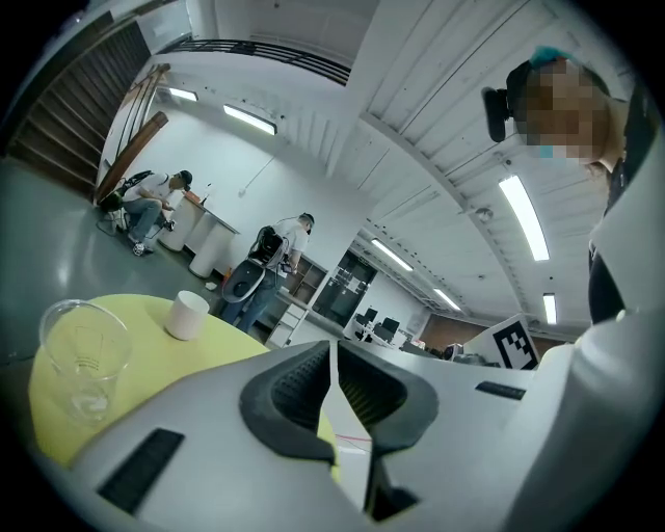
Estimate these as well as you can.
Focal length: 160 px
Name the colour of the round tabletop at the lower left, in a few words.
Yellow

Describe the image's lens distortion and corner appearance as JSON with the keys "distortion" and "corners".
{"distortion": "strong fisheye", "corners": "dark"}

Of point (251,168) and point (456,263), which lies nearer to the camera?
Point (251,168)

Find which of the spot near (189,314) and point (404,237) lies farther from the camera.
Point (404,237)

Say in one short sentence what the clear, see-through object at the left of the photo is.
It is a transparent plastic cup.

